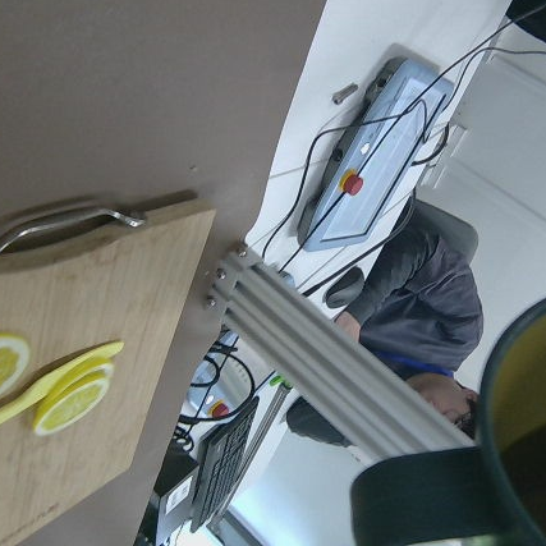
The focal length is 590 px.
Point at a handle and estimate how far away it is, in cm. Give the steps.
Position in the image: (436, 495)
Edge pixels: (353, 520), (491, 482)
Apparent span = √((491 - 353)² + (520 - 482)²) = 143 px
Physical span ≈ 2.9 cm
Distance from the camera = focal length × physical span / apparent span = 590 × 2.9 / 143 = 12.0 cm
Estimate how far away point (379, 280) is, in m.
1.348
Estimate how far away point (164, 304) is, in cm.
45.8
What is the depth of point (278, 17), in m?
0.382
